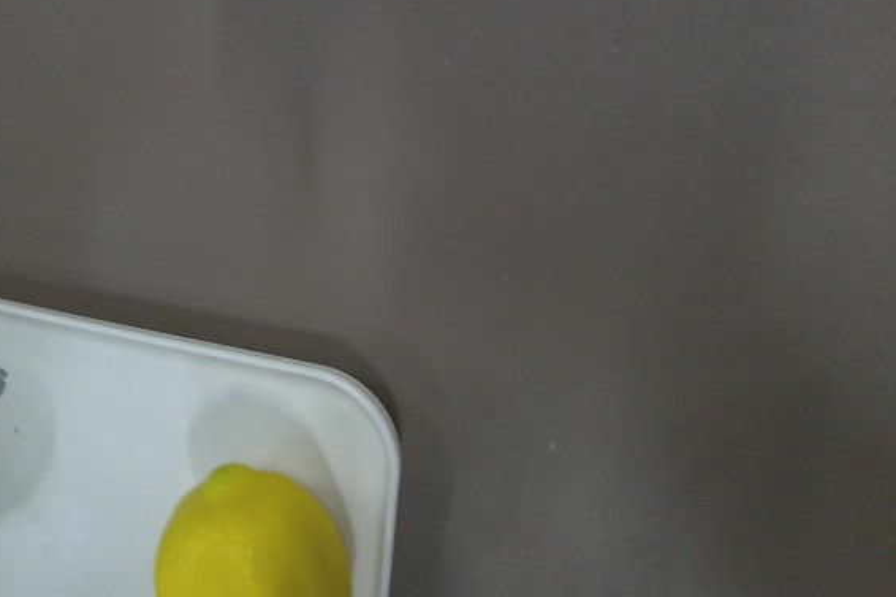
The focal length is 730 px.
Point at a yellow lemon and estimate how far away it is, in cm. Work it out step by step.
Position in the image: (252, 550)
Endpoints: (160, 543), (342, 543)
Size in the image = 342 - 160 = 182 px
Real size ~ 6.5 cm
Distance = focal length * real size / size in the image = 730 * 6.5 / 182 = 26.1 cm
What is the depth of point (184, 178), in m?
0.284
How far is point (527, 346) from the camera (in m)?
0.253
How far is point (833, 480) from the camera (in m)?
0.229
